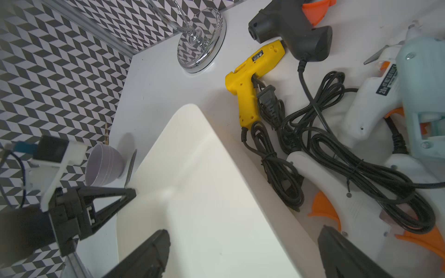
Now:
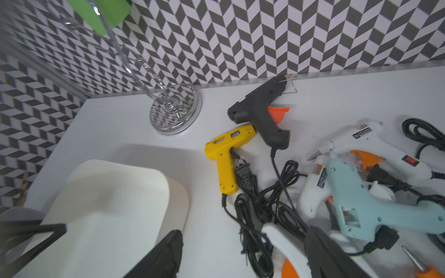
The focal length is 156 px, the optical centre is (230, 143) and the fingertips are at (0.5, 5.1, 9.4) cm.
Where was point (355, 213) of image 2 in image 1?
[443, 124]
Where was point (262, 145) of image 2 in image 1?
[294, 65]
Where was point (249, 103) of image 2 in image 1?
[276, 5]
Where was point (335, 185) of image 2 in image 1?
[410, 81]
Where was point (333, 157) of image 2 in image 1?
[413, 37]
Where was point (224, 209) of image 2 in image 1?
[245, 143]
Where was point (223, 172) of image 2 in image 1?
[243, 103]
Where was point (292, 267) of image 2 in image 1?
[327, 199]
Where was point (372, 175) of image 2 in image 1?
out of view
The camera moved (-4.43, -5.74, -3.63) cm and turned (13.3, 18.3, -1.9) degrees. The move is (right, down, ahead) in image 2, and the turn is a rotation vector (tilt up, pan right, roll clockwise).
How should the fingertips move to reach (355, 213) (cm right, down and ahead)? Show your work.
In image 1: (443, 124)
Lens distortion: small, but non-square pixels can throw off triangulation
Estimated depth: about 19.4 cm
Right of the camera: about 15.6 cm
Down from the camera: about 8.1 cm
Offset = (right, down, depth) - fingertips = (15.6, 8.1, 19.4) - (0.5, 5.1, 9.4) = (15.1, 3.0, 10.0) cm
Between the fingers? no
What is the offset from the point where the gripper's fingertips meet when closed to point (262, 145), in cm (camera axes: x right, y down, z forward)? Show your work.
In image 1: (294, 65)
Lens distortion: small, but non-square pixels can throw off triangulation
Estimated depth: about 31.8 cm
Right of the camera = (x - centre x) * depth / focal length = (262 - 230) * 31.8 / 156 = 6.5 cm
Down from the camera = (y - centre y) * depth / focal length = (145 - 143) * 31.8 / 156 = 0.4 cm
Offset = (right, down, depth) - fingertips = (6.5, 0.4, 31.8) - (0.5, 5.1, 9.4) = (6.0, -4.7, 22.4) cm
Between the fingers? no
